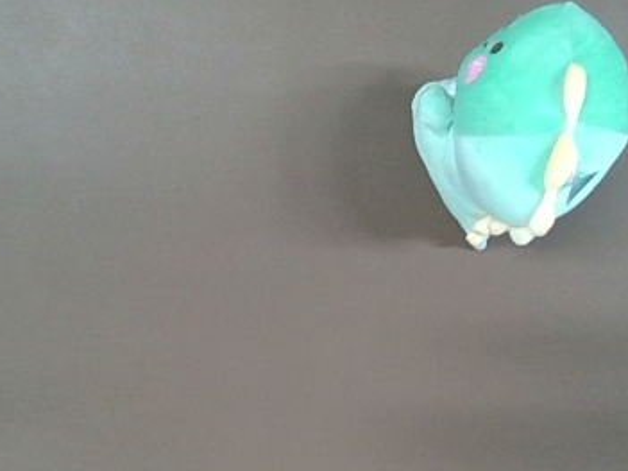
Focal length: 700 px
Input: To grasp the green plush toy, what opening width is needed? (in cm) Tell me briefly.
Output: That'd be about 10.7 cm.
